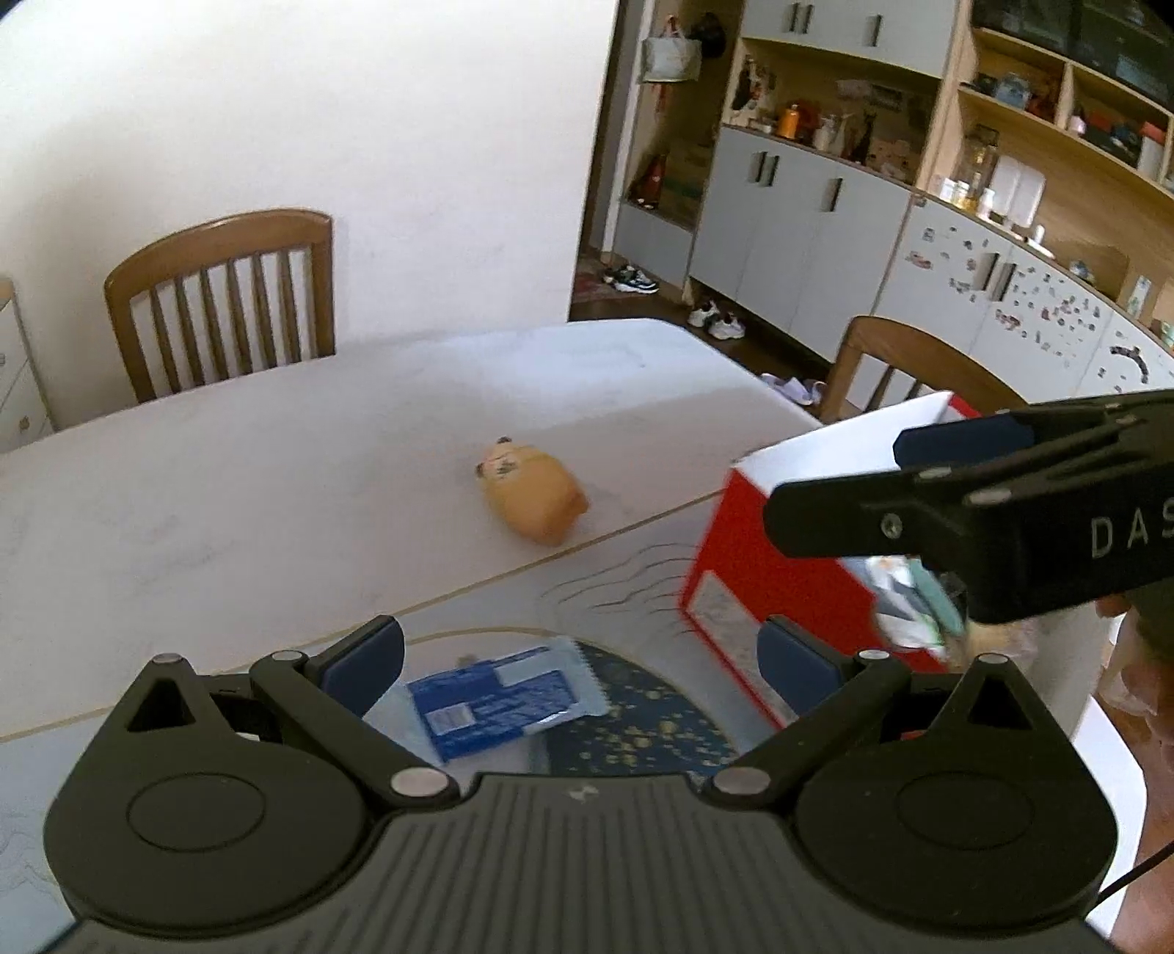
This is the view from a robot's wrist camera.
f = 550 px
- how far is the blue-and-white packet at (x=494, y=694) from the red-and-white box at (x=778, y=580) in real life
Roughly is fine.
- 145 millimeters
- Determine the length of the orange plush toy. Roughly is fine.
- 72 millimeters
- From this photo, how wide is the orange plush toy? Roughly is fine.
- 50 millimeters
